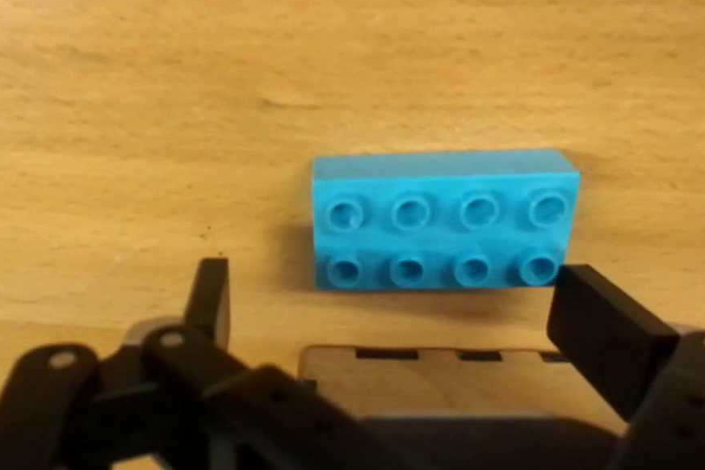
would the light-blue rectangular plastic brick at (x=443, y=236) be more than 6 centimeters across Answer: No
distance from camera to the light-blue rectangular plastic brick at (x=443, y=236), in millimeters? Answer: 156 millimeters
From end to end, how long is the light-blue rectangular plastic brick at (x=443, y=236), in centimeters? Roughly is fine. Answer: 6 centimeters
